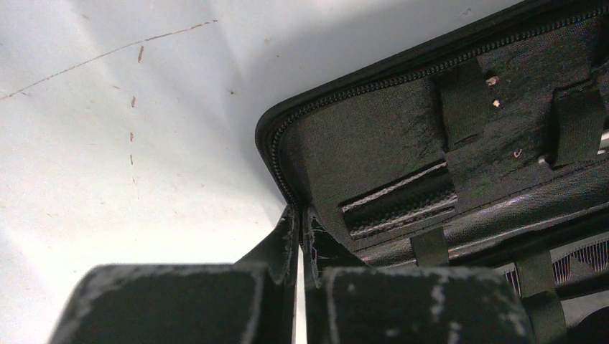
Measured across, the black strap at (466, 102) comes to 2 cm.
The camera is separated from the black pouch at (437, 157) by 14 cm.
